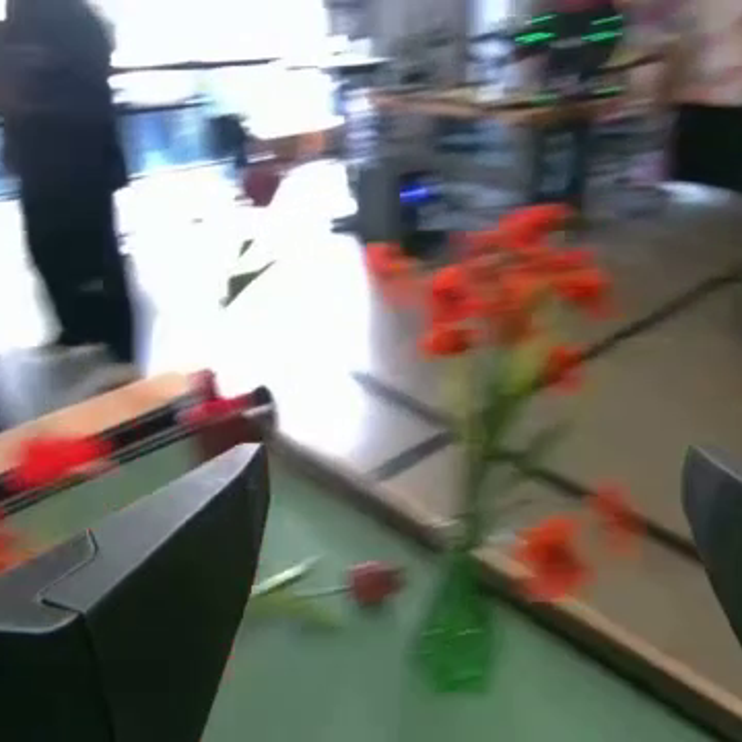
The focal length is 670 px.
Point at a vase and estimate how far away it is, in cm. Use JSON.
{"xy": [458, 631], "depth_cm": 47.2}
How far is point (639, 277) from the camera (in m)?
3.588
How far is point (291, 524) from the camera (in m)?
0.648
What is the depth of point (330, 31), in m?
3.971
